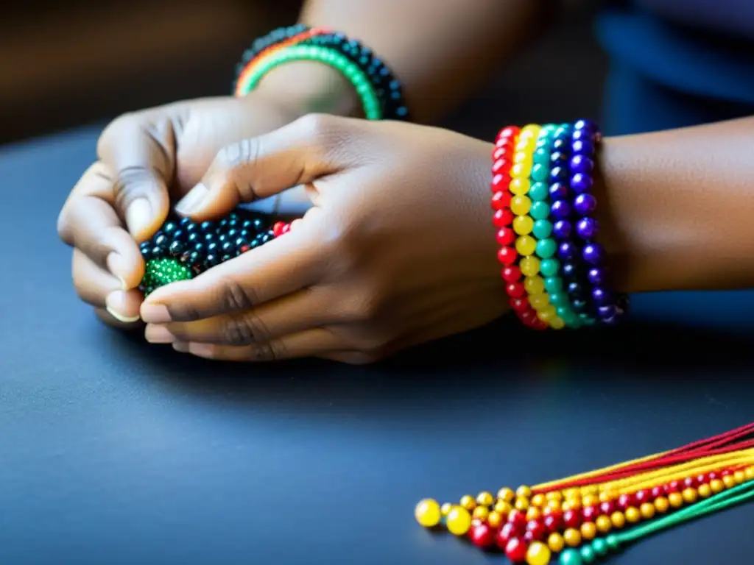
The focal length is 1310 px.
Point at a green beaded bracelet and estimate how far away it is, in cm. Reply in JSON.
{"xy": [328, 60], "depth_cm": 60.0}
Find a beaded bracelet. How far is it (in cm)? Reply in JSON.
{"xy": [328, 55], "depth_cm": 60.0}
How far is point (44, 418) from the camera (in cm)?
48.2
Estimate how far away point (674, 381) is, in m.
0.488
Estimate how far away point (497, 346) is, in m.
0.510
